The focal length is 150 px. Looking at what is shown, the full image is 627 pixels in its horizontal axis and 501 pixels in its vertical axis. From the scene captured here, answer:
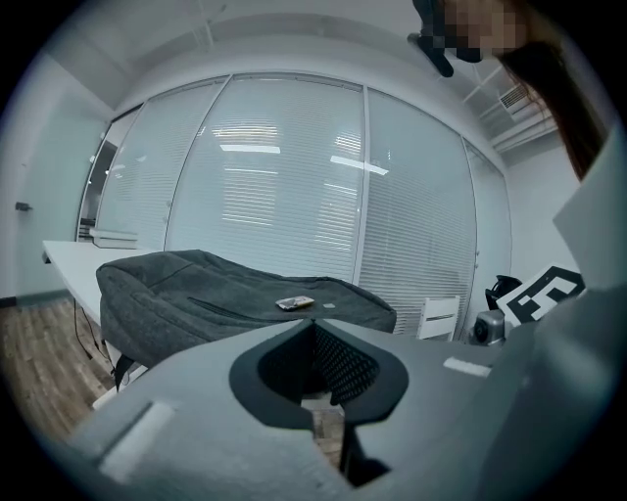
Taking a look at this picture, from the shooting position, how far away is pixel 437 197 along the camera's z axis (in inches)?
32.48

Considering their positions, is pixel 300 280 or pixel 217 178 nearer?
pixel 300 280

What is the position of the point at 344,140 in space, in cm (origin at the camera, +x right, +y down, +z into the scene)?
(19.9, -66.7, 78.1)

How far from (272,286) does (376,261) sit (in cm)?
61.0

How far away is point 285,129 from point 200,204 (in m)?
0.67

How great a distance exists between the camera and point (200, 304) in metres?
0.15

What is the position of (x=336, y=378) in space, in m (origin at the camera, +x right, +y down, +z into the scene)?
(0.014, 0.077, 0.070)

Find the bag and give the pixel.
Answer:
(196, 294)

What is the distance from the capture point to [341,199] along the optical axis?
30.32 inches

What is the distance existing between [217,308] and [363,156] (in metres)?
0.99

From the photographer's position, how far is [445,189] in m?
0.84

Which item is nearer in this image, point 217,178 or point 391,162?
point 217,178

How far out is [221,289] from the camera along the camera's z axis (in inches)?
8.39

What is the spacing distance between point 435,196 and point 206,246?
1.48 m

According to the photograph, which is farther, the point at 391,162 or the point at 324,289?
the point at 391,162

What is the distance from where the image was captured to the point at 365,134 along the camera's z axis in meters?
0.78

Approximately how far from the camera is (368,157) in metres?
0.78

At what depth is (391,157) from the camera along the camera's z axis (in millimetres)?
798
